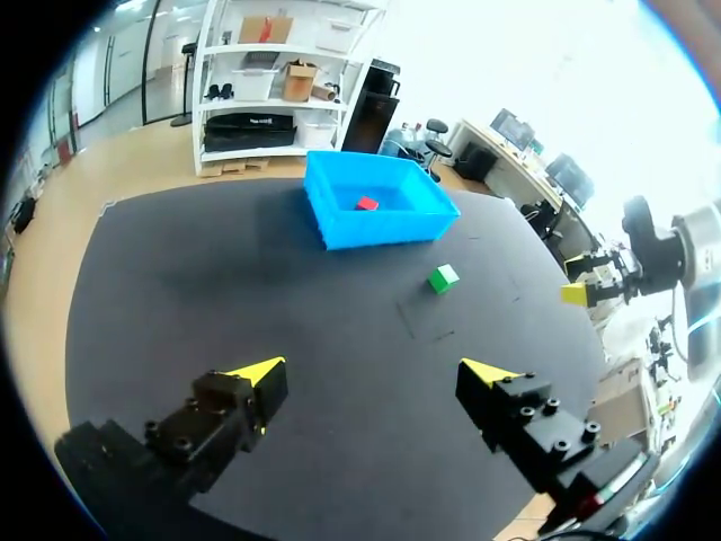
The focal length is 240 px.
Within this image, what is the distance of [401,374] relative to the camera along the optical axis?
254 mm

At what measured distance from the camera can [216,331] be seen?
0.689 feet

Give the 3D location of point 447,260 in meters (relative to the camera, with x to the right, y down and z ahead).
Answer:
(0.134, -0.026, 0.400)

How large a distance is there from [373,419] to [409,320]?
5.31 inches

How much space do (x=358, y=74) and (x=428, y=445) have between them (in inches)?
75.32

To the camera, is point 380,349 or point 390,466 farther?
point 380,349

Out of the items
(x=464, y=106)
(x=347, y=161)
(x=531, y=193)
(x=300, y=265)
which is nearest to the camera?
(x=300, y=265)

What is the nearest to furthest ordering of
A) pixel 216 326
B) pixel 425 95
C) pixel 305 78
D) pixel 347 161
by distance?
pixel 216 326, pixel 347 161, pixel 305 78, pixel 425 95

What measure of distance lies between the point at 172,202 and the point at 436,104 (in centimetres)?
254.5

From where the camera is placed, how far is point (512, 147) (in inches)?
84.74

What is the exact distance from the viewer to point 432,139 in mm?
2149

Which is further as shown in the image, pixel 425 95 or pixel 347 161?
pixel 425 95

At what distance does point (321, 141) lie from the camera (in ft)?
5.271

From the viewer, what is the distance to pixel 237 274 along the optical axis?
0.258 meters

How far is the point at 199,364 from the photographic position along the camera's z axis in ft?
0.599

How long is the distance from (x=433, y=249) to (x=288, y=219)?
0.245 m

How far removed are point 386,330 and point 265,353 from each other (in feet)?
0.472

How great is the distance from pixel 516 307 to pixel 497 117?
2824mm

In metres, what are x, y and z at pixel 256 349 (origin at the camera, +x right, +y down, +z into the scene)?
(-0.119, 0.077, 0.217)

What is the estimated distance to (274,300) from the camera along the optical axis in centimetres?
25.7

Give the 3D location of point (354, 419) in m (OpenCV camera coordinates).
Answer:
(-0.017, 0.146, 0.208)

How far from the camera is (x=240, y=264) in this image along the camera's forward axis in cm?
26.7

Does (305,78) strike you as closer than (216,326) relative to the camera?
No
